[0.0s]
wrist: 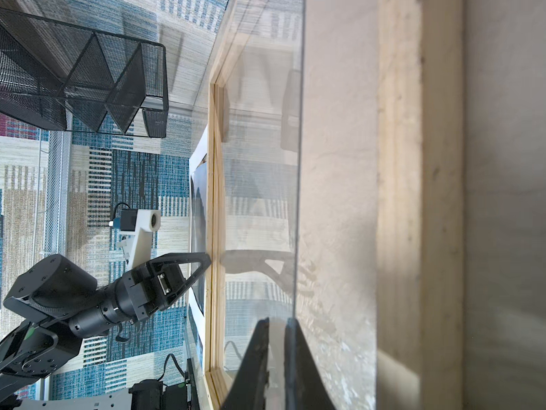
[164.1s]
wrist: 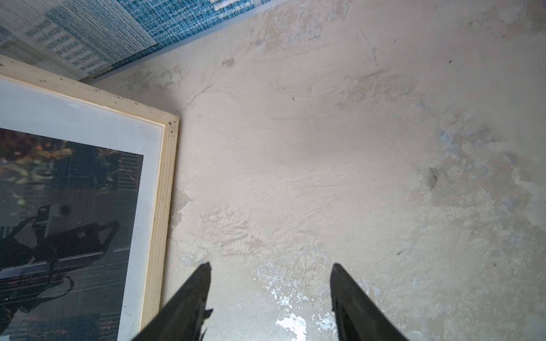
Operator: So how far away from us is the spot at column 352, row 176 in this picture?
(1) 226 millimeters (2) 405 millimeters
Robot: 1
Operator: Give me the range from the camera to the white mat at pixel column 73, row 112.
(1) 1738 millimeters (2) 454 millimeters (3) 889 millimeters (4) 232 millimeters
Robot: 4
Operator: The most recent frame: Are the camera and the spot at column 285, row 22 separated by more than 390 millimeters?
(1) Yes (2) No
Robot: 2
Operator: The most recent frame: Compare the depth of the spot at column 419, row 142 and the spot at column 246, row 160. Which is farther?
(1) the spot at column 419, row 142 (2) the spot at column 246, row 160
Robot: 2
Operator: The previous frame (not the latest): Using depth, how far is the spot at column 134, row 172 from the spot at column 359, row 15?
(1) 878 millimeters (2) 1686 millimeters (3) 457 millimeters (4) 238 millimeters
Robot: 1
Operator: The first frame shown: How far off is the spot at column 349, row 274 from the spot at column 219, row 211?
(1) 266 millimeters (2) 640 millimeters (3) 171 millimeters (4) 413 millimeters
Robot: 1
